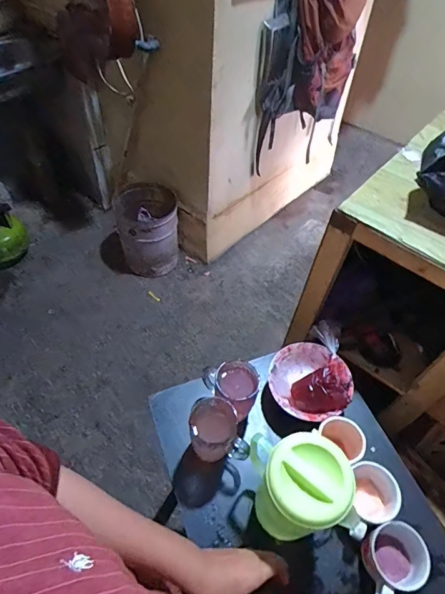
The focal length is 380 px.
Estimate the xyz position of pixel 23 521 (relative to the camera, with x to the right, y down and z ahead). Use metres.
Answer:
(-0.129, 0.145, 0.249)

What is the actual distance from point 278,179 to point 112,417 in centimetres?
149.2

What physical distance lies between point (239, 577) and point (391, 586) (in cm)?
23.3

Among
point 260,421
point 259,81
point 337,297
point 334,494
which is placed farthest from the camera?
point 259,81

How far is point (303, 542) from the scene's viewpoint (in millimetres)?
607

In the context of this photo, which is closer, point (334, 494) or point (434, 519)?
point (334, 494)

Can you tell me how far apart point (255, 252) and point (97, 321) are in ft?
2.929

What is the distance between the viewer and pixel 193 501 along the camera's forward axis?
2.112ft

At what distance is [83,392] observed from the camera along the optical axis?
159.8cm

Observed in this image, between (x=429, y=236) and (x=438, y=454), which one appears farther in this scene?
(x=438, y=454)

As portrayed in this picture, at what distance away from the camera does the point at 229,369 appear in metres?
0.670

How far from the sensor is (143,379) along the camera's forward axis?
5.390 feet

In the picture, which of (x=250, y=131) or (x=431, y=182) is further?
(x=250, y=131)

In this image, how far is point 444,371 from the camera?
2.324 ft

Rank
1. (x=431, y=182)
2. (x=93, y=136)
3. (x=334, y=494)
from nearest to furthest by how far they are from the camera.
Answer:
(x=334, y=494)
(x=431, y=182)
(x=93, y=136)

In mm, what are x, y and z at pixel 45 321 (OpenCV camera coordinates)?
(-875, 122, 1909)

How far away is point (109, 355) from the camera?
1.715m

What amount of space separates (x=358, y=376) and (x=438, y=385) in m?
0.232

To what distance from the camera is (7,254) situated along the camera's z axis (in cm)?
191.3

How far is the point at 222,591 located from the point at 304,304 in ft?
1.756

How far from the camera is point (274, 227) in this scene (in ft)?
7.382

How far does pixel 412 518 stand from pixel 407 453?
1.019 feet

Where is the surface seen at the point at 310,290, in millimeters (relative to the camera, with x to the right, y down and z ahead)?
(185, -14, 805)
